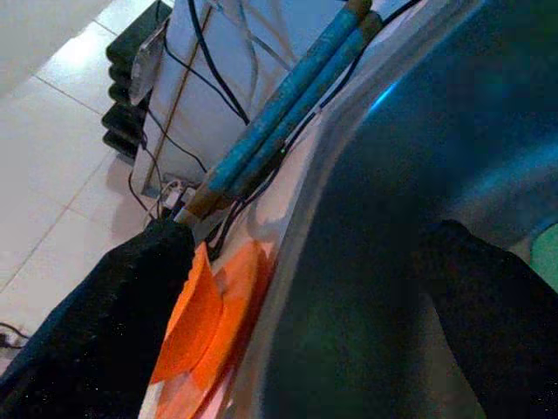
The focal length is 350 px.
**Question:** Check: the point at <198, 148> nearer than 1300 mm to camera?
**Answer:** yes

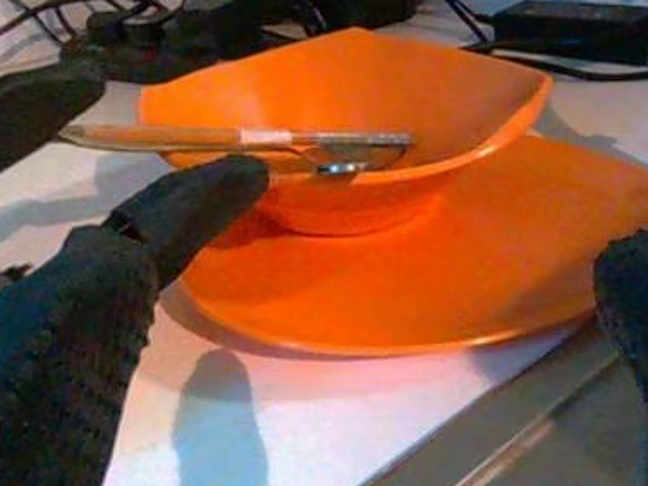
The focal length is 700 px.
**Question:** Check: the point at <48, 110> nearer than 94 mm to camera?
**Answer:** no

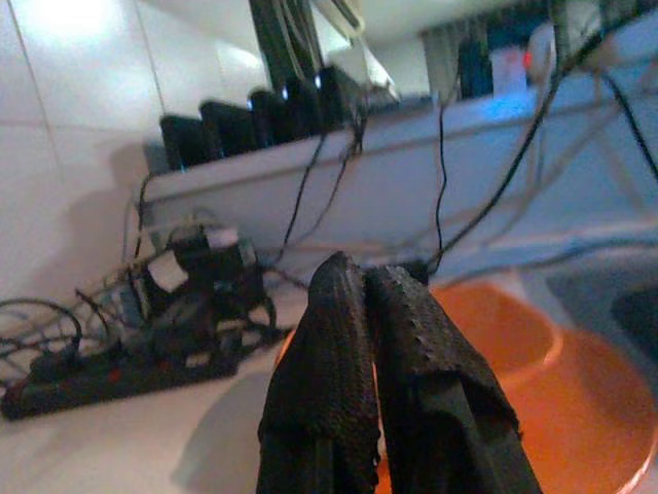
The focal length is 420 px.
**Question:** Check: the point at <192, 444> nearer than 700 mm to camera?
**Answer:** yes

